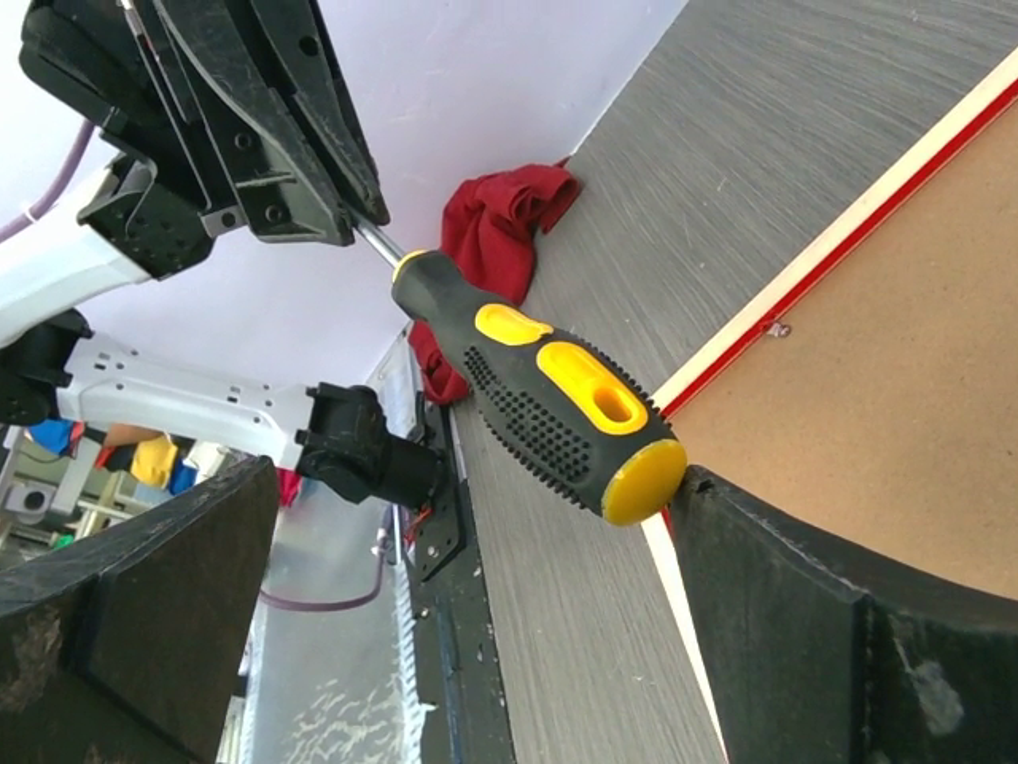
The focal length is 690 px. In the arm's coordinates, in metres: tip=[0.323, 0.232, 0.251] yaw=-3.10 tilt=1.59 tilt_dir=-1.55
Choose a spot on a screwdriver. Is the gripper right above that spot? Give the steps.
Screwdriver: at (575, 420)
Where the gripper would land: (947, 690)
Gap right in the image ≈ 0.029 m (measured in the arm's xy plane; from this camera angle, the point appears left of the landing spot)
Gap up in the image ≈ -0.002 m
Image right, in the arm's axes = (cos(yaw), sin(yaw)) = (cos(-3.10), sin(-3.10)) = (-0.999, -0.042)
Image up, in the arm's axes = (-sin(yaw), cos(yaw)) = (0.042, -0.999)
Move = gap right * image right + gap up * image up = 0.029 * (-0.999, -0.042) + (-0.002) * (0.042, -0.999) = (-0.029, 0.001) m
Goal = tip + move = (0.323, 0.232) + (-0.029, 0.001) = (0.294, 0.233) m
Distance to move = sqrt((-0.029)^2 + 0.001^2) = 0.029 m
Lined up (within 0.02 m)? 0.029 >= 0.02, so no
